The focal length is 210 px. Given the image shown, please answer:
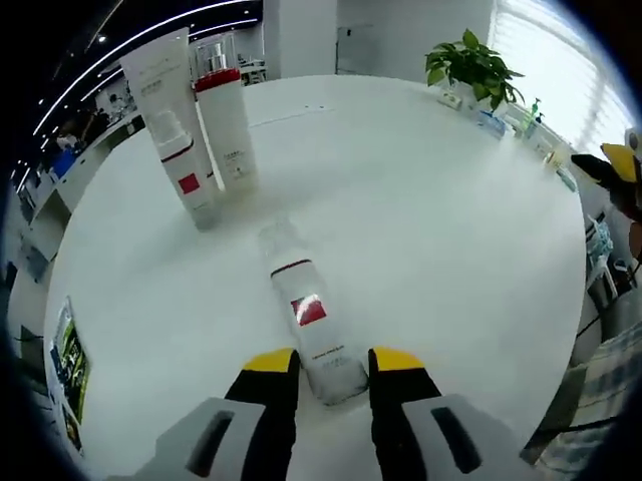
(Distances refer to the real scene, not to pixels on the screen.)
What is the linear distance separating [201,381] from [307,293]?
0.097 m

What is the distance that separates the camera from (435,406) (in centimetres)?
5.2

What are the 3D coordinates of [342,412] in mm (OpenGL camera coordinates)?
(7, -93, -99)

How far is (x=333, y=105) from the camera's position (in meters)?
0.386

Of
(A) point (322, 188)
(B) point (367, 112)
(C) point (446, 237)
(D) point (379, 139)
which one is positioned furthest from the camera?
(B) point (367, 112)

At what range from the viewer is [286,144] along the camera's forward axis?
0.264 metres

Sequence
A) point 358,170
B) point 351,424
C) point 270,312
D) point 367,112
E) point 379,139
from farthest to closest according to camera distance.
point 367,112, point 379,139, point 358,170, point 270,312, point 351,424

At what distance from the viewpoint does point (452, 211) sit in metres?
0.199

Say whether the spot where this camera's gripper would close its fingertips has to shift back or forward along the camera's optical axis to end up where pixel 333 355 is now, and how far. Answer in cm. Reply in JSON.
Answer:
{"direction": "back", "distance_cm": 2.8}

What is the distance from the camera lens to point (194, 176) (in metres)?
0.131

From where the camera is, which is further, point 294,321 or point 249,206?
point 249,206

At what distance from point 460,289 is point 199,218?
9.16 inches

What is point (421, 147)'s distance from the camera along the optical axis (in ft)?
0.928

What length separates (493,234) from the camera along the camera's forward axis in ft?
0.605

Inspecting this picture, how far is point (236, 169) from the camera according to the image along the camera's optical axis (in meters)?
0.172

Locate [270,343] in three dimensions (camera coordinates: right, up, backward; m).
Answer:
(-0.038, -0.057, -0.123)

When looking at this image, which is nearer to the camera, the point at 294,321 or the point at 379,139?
the point at 294,321

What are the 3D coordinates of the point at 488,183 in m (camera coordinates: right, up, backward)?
(0.241, 0.107, -0.245)

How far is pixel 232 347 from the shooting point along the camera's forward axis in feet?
0.389

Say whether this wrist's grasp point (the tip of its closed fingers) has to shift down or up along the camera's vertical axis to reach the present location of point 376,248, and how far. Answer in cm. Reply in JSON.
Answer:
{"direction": "up", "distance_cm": 5.5}

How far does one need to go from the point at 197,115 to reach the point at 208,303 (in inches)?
5.92

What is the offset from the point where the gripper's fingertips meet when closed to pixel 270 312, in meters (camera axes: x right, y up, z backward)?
(-0.038, 0.011, -0.010)

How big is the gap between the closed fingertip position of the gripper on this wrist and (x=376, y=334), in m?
0.033

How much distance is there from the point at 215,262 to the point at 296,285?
0.085 metres

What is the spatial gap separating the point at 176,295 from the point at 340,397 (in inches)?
5.63

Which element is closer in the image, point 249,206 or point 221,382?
point 221,382

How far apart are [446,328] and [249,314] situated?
0.140 m
